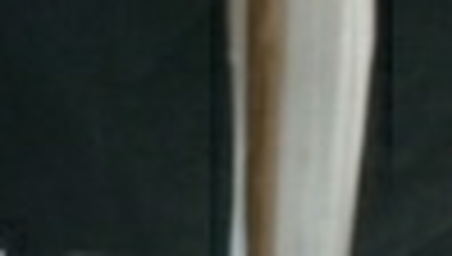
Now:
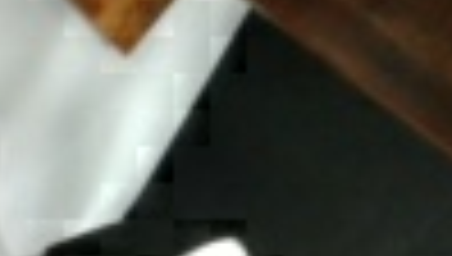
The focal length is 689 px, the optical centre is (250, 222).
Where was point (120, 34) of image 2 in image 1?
out of view
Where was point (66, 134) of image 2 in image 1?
out of view
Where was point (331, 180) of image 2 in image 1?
out of view
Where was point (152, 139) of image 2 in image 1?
out of view
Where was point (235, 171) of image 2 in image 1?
out of view
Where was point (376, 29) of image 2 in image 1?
out of view
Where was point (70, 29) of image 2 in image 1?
out of view
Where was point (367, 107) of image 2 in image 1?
out of view
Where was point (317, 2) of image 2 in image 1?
out of view
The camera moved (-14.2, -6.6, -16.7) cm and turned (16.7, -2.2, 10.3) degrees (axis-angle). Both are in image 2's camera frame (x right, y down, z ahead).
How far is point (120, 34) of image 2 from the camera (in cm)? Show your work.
Same point in image 1: out of view, so can't triangulate
Estimated depth ≈ 38.5 cm
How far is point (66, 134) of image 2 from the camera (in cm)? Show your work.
Same point in image 1: out of view, so can't triangulate
Estimated depth ≈ 44.1 cm
